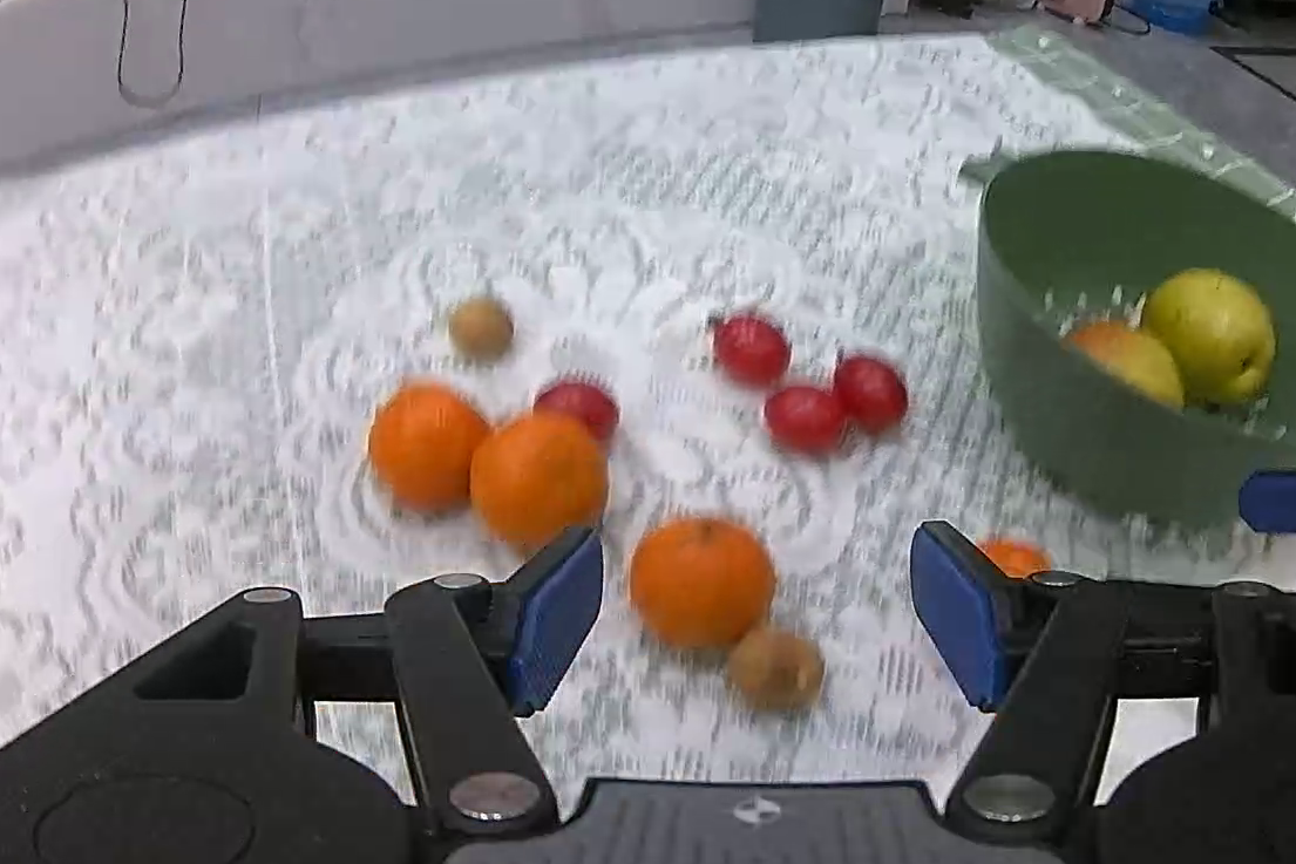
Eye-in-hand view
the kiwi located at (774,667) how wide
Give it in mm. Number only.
30

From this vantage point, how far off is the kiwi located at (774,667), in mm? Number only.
244

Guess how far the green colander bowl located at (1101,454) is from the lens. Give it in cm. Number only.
29.0

